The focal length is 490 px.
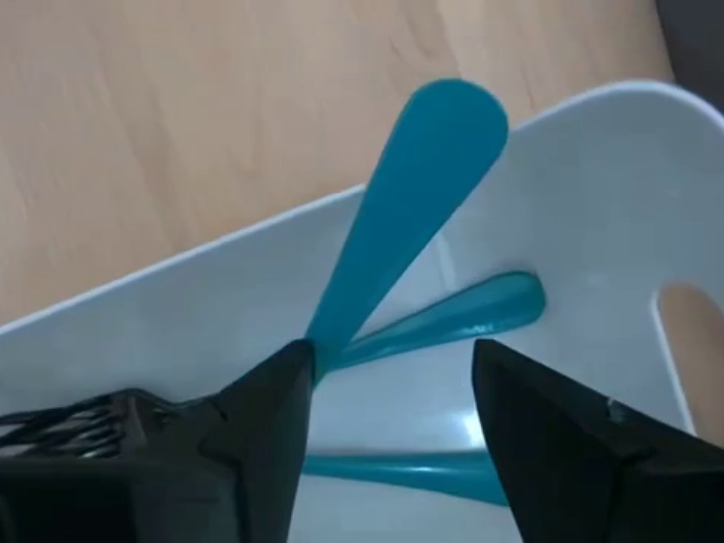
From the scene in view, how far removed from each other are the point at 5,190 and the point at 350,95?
108 millimetres

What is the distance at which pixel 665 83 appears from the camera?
6.63 inches

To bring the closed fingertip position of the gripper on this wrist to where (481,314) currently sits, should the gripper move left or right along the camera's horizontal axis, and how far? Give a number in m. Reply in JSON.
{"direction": "right", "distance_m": 0.026}

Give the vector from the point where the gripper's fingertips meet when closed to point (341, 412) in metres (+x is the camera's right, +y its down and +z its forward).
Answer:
(-0.013, 0.025, 0.043)

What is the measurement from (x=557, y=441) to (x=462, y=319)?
6.5 cm

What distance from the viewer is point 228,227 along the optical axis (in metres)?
0.152

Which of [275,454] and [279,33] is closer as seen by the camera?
[275,454]

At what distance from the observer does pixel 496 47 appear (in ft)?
0.525

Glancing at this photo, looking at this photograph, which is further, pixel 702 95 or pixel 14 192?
pixel 702 95

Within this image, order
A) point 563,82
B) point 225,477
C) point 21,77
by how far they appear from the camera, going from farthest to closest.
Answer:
point 563,82, point 21,77, point 225,477

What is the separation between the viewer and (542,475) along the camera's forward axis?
0.078 m

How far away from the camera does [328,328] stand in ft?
0.343

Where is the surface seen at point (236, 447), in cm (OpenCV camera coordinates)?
(-1.6, 2.2, 6.1)

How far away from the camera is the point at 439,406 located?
15.7cm

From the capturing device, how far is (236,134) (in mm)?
151

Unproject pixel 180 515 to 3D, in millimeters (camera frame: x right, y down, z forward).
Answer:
(-16, 21, 42)

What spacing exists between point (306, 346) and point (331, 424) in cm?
5.8

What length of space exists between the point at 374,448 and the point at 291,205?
0.081 meters

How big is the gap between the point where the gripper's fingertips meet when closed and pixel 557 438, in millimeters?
43

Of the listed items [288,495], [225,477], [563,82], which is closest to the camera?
[225,477]

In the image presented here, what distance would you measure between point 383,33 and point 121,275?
11.1cm

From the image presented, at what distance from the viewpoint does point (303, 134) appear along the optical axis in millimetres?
153

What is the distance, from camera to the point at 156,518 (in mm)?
38

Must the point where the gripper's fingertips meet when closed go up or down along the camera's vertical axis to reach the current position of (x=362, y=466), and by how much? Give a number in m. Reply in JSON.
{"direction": "down", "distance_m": 0.040}

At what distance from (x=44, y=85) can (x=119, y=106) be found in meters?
0.022

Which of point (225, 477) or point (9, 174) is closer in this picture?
point (225, 477)

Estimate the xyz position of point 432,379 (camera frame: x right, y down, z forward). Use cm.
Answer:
(2.2, 3.4, 15.5)
